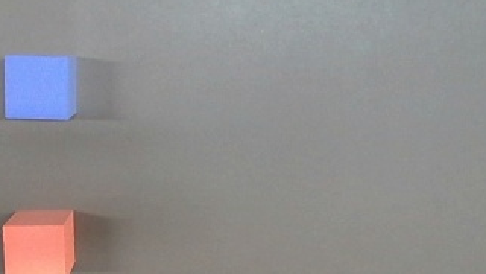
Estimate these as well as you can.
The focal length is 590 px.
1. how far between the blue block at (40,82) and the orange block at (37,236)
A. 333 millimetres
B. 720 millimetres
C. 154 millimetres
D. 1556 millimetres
C
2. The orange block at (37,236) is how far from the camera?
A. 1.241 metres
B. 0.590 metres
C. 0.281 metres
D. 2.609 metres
B
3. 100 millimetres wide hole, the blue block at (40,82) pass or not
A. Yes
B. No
A
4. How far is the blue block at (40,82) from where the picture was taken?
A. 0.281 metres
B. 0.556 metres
B
